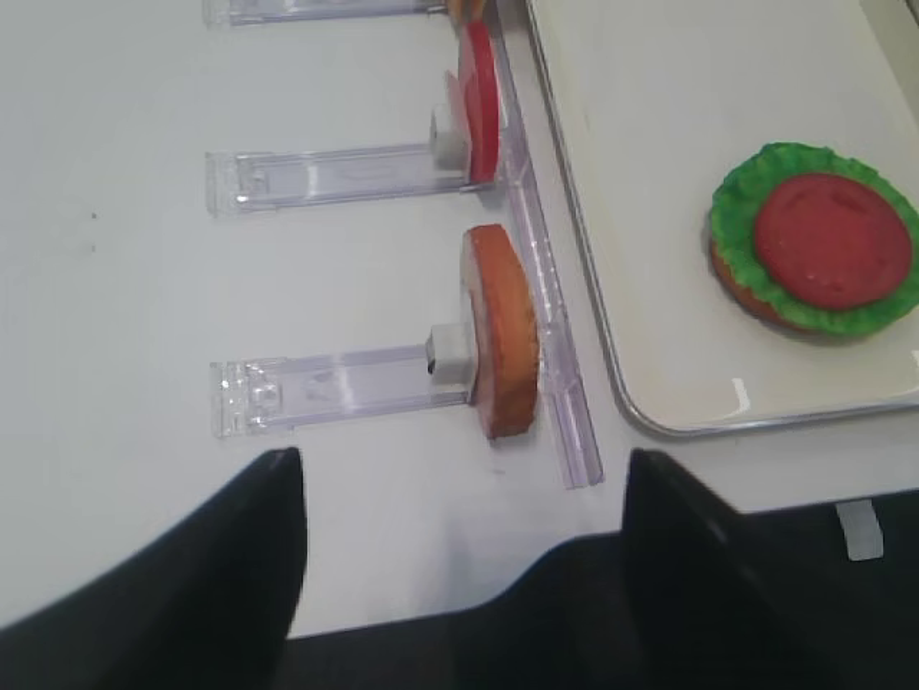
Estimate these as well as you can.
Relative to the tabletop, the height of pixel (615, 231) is 0 millimetres.
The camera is 346 millimetres above the tabletop.
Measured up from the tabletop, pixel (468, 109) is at 52 millimetres.
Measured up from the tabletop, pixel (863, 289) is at 31 millimetres.
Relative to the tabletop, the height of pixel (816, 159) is 21 millimetres.
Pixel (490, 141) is 58 millimetres above the tabletop.
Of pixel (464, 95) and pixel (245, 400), pixel (245, 400) is lower.
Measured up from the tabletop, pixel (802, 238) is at 30 millimetres.
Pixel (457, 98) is 49 millimetres above the tabletop.
